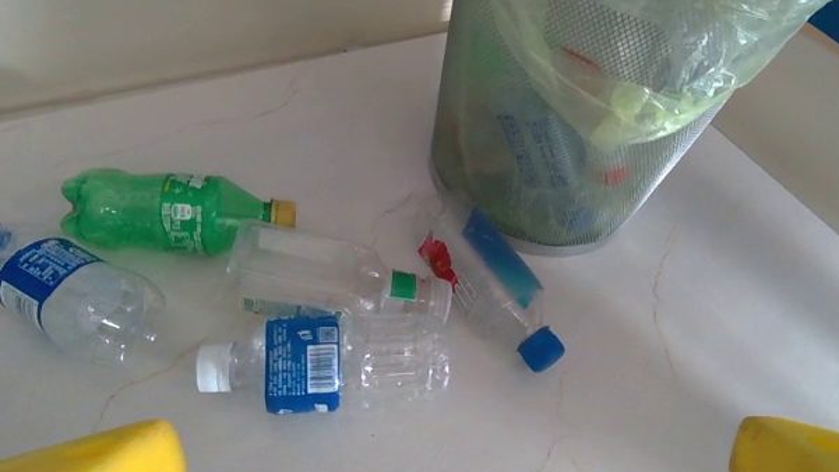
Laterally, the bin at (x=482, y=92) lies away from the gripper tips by 0.022 m right.
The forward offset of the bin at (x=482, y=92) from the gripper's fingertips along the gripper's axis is 0.351 m.
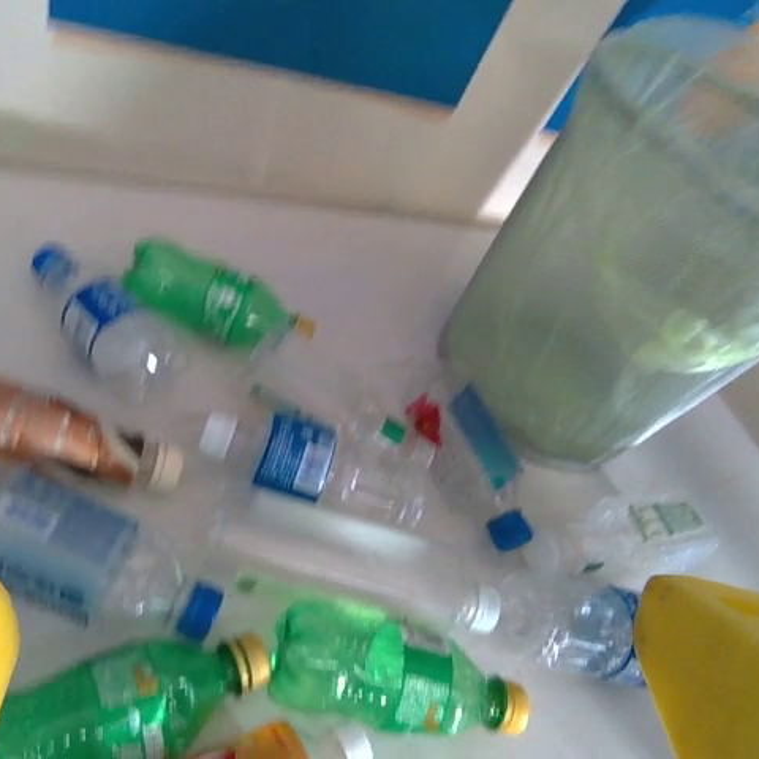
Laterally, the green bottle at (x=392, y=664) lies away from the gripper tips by 0.041 m right.
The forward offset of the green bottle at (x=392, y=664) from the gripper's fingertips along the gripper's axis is 0.175 m.
